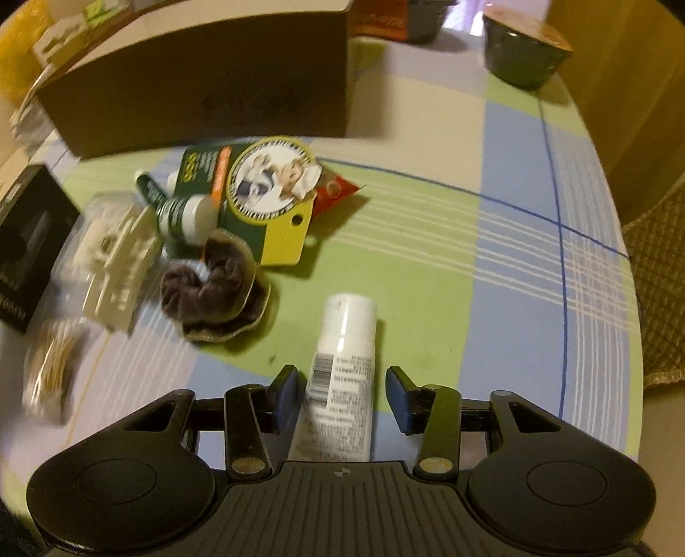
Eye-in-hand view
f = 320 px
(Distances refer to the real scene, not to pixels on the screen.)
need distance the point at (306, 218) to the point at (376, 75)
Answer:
0.243m
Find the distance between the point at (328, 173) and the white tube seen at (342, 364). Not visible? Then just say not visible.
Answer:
0.131m
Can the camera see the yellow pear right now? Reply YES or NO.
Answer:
NO
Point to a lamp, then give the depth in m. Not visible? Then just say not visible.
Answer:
not visible
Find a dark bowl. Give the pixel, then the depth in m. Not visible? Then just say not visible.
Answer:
(527, 56), 0.250m
